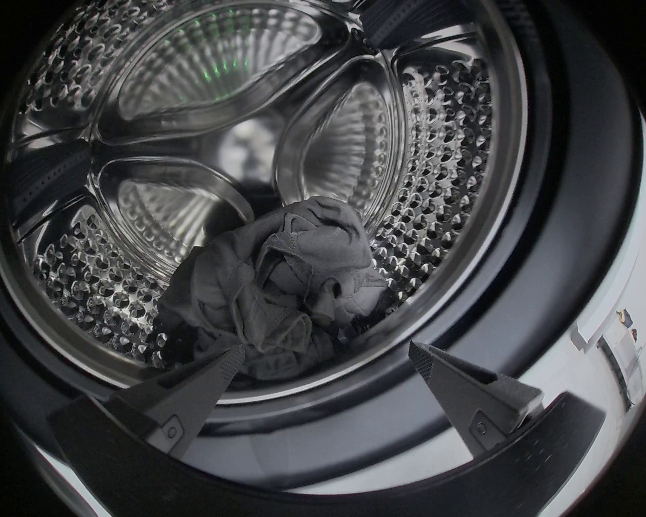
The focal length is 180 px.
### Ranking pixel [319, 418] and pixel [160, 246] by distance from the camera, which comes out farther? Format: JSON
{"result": "pixel [160, 246]"}

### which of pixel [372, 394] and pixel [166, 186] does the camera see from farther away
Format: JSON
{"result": "pixel [166, 186]"}

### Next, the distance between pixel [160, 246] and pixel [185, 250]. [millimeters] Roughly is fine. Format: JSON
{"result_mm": 41}

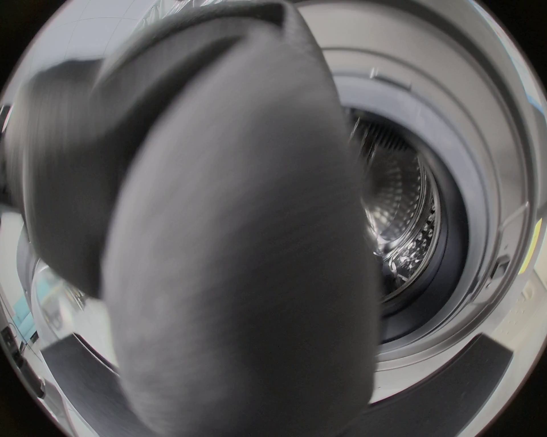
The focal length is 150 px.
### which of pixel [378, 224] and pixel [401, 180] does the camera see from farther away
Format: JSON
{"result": "pixel [378, 224]"}

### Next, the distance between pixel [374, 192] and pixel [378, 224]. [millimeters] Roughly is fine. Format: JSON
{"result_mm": 92}

